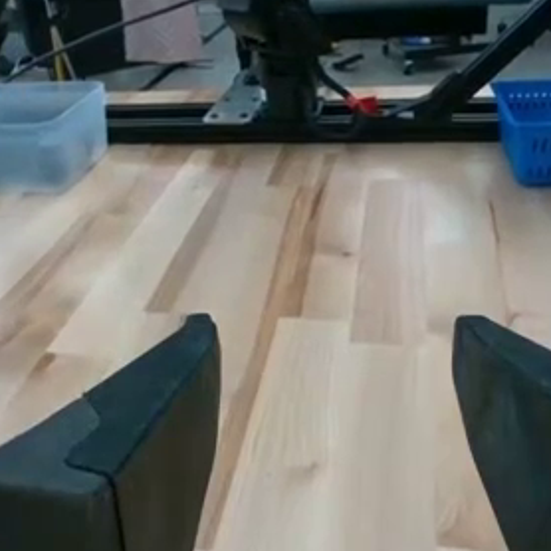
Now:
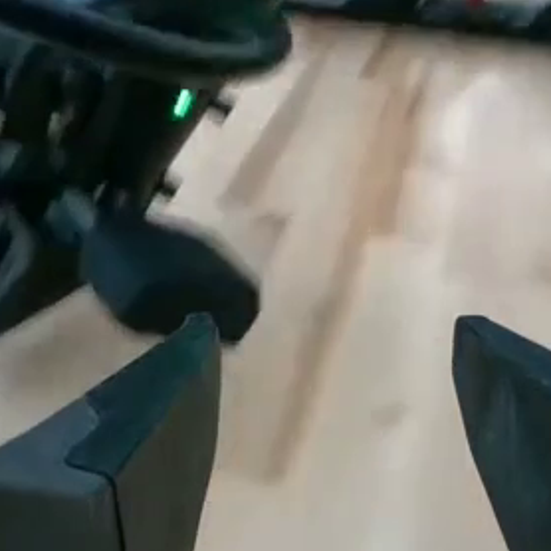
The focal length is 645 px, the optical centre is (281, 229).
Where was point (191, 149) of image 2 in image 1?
[118, 268]
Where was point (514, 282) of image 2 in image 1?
[413, 339]
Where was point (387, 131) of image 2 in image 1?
[293, 228]
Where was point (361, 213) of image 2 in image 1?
[273, 300]
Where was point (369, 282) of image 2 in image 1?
[283, 359]
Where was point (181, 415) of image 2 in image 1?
on the gripper
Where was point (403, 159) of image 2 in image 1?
[308, 250]
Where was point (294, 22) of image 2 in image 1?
[206, 148]
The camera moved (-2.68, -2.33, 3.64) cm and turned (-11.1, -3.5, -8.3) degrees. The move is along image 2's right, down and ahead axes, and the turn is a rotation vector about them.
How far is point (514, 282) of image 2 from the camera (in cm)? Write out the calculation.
In image 1: (413, 339)
Lens distortion: small
Corrected for the turn = (413, 339) rotated by (11.1, 3.5, 8.3) degrees = (444, 235)
Shift in x = 444 - 514 = -70 px
Pixels from centre = 444 - 281 = 163 px
Depth = (focal length * move right - pixels from centre * move ahead) / shift = (645 * (-2.68) - 163 * 3.64) / (-70) = (-1728.6 - 593.32) / (-70) = -2321.92 / (-70) = 33.2 cm
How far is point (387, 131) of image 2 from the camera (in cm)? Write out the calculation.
In image 1: (293, 228)
Lens distortion: small
Corrected for the turn = (293, 228) rotated by (11.1, 3.5, 8.3) degrees = (342, 106)
Shift in x = 342 - 387 = -45 px
Pixels from centre = 342 - 281 = 61 px
Depth = (focal length * move right - pixels from centre * move ahead) / shift = (645 * (-2.68) - 61 * 3.64) / (-45) = (-1728.6 - 222.04) / (-45) = -1950.64 / (-45) = 43.3 cm
